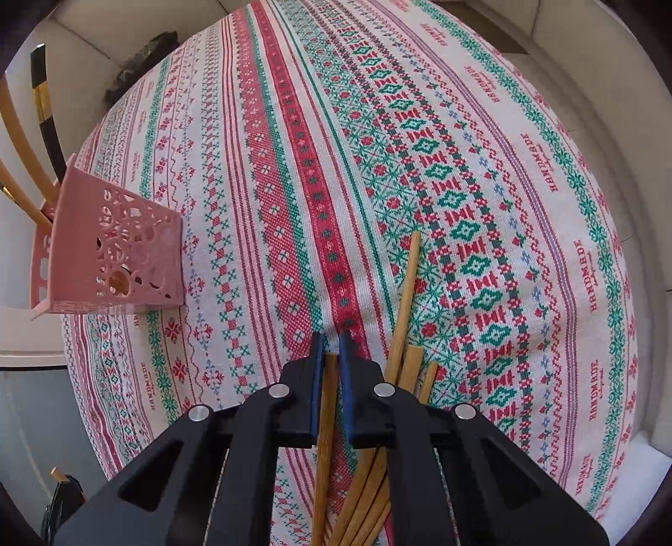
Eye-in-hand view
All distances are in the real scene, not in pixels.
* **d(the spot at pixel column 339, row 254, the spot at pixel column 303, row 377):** 6.4 centimetres
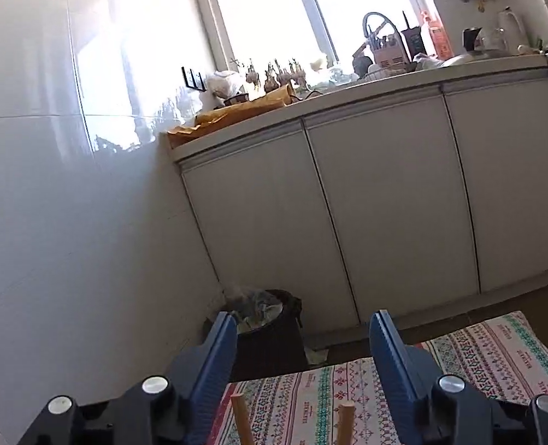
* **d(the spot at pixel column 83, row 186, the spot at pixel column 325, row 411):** 59.3 centimetres
